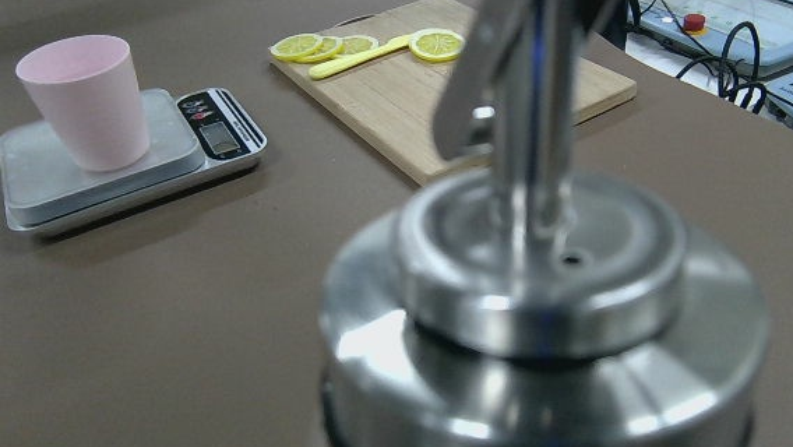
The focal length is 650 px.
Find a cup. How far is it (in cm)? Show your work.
Location: (106, 134)
Opposite edges: (67, 38), (100, 171)
Apparent size = sqrt((100 - 67)**2 + (171 - 38)**2) = 137 px
Real size ~ 10.4 cm
Distance = focal length * real size / apparent size = 650 * 10.4 / 137 = 49.3 cm
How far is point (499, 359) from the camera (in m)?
0.169
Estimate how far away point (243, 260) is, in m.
0.466
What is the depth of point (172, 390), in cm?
37.9
